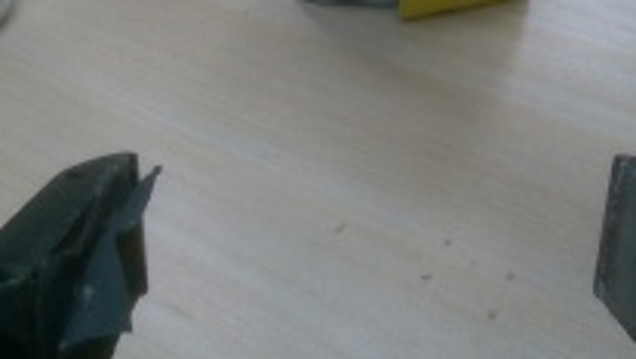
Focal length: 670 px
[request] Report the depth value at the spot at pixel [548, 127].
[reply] Roughly 17.9cm
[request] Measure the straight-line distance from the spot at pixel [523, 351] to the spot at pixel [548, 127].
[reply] Roughly 6.4cm
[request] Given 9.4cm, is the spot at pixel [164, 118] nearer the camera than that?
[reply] No
